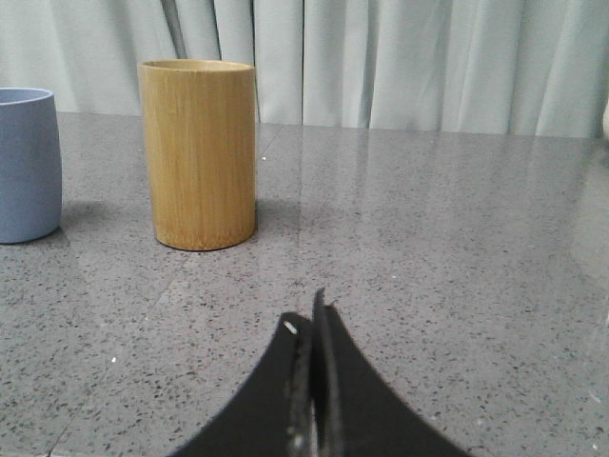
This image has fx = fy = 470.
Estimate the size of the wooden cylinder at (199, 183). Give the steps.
Physical size ≈ 15.0 cm
Opposite edges: (196, 60), (201, 250)
Size in the image = √((201 − 196)² + (250 − 60)²) = 190 px
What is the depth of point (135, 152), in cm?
59.5
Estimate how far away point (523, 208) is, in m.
0.452
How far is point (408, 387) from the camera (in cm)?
22.9
